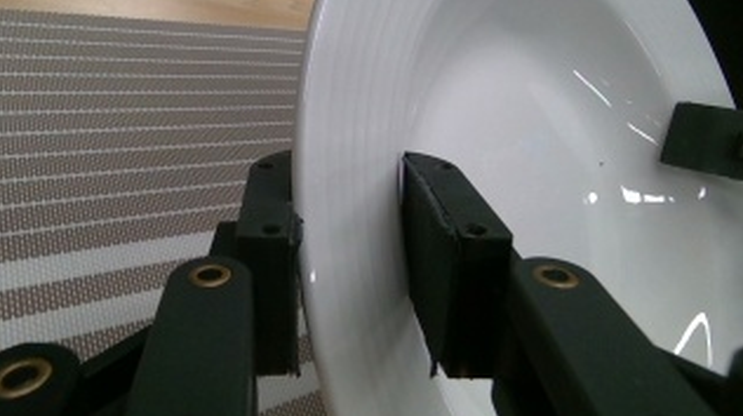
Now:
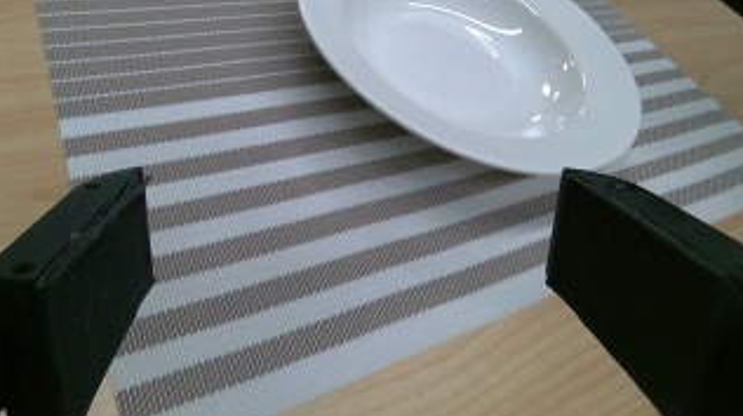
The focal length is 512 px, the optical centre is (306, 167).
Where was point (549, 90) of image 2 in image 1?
hidden
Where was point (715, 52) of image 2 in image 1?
hidden
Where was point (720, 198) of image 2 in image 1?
hidden
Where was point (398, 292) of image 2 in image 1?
out of view
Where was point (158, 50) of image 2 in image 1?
out of view
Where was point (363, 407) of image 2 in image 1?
out of view
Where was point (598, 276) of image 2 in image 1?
on the gripper
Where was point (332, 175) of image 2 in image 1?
hidden
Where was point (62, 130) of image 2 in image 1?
out of view
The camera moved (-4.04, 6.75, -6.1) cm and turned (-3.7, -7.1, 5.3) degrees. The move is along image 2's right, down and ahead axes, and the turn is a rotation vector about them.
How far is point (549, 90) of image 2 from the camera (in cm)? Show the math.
Match in image 1: hidden, so can't triangulate
Depth ≈ 31.8 cm
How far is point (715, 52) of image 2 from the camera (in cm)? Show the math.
Match in image 1: hidden, so can't triangulate
Depth ≈ 44.6 cm
